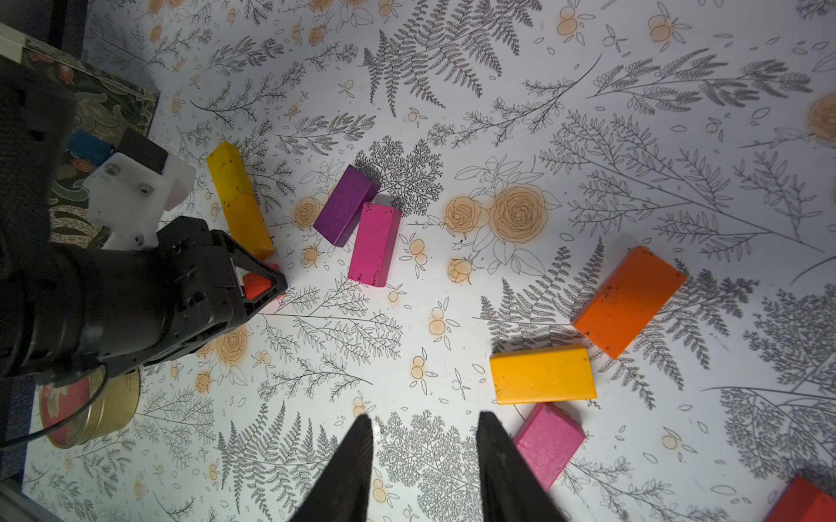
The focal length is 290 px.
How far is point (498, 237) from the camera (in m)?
0.217
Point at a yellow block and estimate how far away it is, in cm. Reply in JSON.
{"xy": [547, 374], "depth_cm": 18.6}
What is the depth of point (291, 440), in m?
0.262
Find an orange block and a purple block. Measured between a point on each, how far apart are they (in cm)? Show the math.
Orange block: at (642, 283), depth ~ 17.3 cm
Purple block: at (355, 189), depth ~ 24.2 cm
Gap in the image plane ~ 19.7 cm
Depth gap = 24.2 - 17.3 = 6.9 cm
Distance = sqrt(gap in the image plane**2 + depth gap**2) = sqrt(19.7**2 + 6.9**2) = 20.9 cm
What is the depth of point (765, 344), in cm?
16.5
